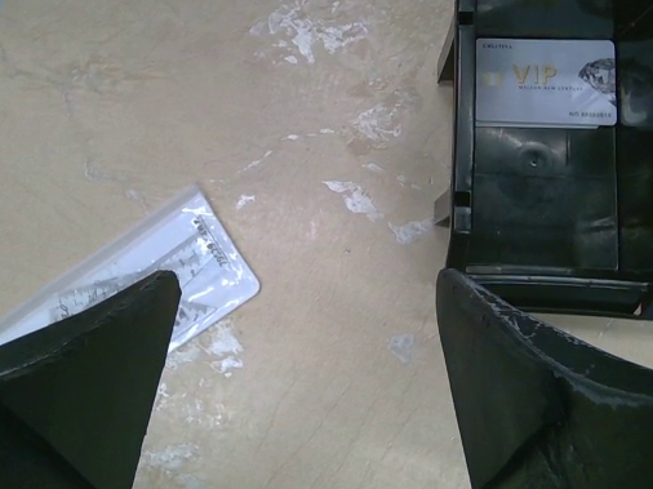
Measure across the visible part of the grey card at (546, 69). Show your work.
Physical size ≈ 5.4 cm
Endpoints: (545, 125), (547, 40)
Apparent size = √((547 − 545)² + (125 − 40)²) = 85 px
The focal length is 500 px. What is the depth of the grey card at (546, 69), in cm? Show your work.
Distance = focal length × physical size ÷ apparent size = 500 × 5.4 ÷ 85 = 31.8 cm
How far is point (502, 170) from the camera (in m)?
0.31
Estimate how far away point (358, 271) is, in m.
0.31
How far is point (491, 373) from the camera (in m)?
0.10
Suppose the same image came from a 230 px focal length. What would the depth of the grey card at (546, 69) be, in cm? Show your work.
Distance = focal length × physical size ÷ apparent size = 230 × 5.4 ÷ 85 = 14.6 cm
